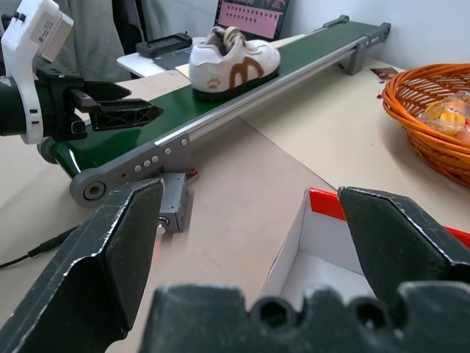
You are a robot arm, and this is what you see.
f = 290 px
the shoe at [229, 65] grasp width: 8.6 cm
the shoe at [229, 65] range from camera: 36.0 cm
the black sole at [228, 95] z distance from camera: 38.2 cm
